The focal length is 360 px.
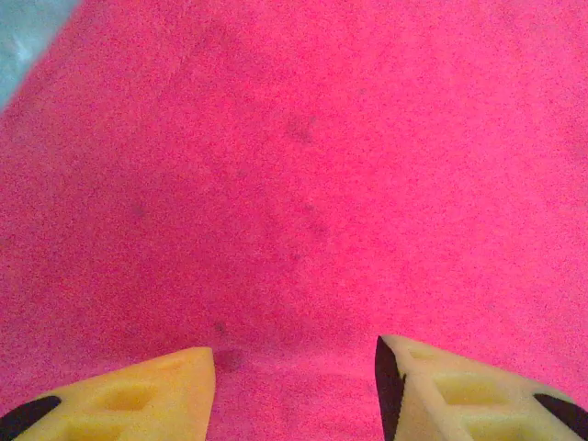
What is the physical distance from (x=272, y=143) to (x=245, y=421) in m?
0.094

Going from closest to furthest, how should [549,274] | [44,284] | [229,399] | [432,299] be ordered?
[44,284], [229,399], [432,299], [549,274]

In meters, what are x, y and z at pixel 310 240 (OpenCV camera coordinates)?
(0.007, 0.006, 0.121)

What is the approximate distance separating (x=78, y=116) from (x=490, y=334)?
0.181m

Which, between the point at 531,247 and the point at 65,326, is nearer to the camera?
the point at 65,326

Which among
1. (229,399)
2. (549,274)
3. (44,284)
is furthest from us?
(549,274)

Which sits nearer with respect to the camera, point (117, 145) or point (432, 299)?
point (117, 145)

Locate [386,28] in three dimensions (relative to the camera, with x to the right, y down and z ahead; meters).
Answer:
(0.033, -0.065, 0.121)

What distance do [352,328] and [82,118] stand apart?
109mm

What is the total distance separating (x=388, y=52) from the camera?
123 millimetres

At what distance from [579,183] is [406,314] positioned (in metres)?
0.112

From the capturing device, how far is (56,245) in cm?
9.5

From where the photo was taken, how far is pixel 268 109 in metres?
0.110

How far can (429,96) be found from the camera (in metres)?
0.132

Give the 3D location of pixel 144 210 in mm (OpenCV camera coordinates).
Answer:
(-41, -3, 101)

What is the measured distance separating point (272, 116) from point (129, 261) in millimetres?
60

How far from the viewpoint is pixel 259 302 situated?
118 mm

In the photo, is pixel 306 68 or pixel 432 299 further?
pixel 432 299

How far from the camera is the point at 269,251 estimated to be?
11.6cm

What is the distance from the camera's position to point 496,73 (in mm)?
143

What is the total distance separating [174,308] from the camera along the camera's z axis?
108 mm

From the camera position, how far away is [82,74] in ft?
0.300

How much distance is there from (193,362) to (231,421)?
0.194ft
